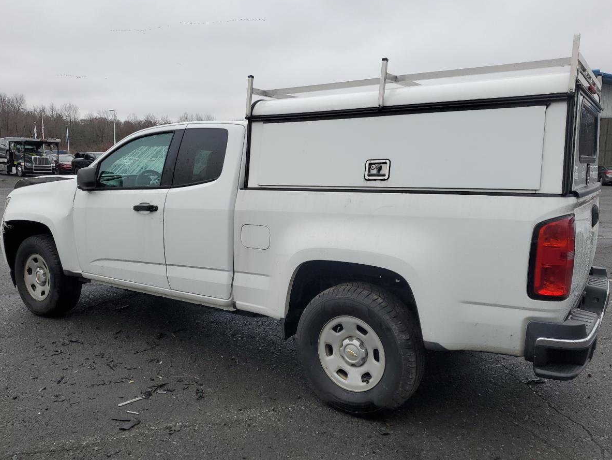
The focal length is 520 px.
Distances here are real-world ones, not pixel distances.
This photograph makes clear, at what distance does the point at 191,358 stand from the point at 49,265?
1.86m

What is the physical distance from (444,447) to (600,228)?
11.5 metres

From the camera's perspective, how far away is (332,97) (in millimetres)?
3445

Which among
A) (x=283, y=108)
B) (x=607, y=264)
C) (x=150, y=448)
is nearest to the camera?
(x=150, y=448)

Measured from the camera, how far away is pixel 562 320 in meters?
2.84

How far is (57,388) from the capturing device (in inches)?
146

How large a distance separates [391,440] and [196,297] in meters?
1.83

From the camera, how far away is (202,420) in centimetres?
328

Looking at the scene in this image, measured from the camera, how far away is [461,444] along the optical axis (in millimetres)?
3063

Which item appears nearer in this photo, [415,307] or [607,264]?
[415,307]

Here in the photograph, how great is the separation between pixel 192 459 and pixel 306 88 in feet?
8.14

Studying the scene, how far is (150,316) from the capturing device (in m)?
5.40

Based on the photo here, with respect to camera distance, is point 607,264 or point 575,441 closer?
point 575,441

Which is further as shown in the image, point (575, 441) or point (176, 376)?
point (176, 376)

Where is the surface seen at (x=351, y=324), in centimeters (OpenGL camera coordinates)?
(29, -60, -333)

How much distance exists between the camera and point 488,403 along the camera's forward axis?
358 centimetres

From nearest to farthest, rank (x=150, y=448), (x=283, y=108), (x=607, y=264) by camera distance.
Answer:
(x=150, y=448) < (x=283, y=108) < (x=607, y=264)

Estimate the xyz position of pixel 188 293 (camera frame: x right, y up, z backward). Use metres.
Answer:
(-0.93, -0.50, -4.14)

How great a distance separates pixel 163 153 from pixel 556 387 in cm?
359

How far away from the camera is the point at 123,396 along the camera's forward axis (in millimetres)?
3604

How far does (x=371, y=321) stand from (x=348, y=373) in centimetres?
43

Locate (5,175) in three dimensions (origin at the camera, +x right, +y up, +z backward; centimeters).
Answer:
(-1950, 351, -3399)

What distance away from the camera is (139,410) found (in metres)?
3.41
